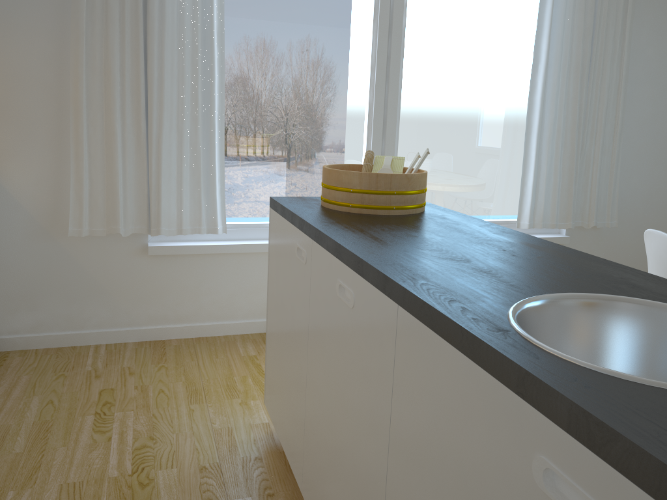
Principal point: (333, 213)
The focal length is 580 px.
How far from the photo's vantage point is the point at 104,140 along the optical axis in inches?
114

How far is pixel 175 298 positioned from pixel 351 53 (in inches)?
67.9

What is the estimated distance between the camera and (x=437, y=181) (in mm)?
3689

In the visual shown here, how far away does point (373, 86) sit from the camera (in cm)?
343

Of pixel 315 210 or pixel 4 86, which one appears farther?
pixel 4 86

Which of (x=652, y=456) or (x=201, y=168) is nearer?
(x=652, y=456)

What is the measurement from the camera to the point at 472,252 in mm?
1395

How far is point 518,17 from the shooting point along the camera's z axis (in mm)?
3674

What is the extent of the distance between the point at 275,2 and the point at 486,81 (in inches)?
56.0

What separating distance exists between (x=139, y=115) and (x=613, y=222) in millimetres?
3131

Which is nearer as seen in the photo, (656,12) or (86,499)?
(86,499)

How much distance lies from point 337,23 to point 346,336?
2.38 metres

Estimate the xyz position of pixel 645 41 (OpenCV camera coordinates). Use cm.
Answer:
(211, -116, 390)

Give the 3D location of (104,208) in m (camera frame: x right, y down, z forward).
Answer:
(-1.16, -0.03, 2.93)

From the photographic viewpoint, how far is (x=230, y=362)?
2.96 metres

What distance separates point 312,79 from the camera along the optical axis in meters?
3.33

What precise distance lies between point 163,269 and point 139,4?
1.37 meters

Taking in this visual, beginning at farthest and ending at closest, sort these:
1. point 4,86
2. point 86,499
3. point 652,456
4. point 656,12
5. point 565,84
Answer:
1. point 656,12
2. point 565,84
3. point 4,86
4. point 86,499
5. point 652,456

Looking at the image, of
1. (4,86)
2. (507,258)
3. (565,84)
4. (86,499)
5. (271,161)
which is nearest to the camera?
(507,258)

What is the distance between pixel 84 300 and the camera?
3.05 meters

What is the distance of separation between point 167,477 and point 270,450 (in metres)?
0.39

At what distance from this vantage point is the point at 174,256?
3.16m

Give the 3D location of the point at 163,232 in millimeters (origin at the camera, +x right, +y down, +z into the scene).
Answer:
(-876, 95, 2966)
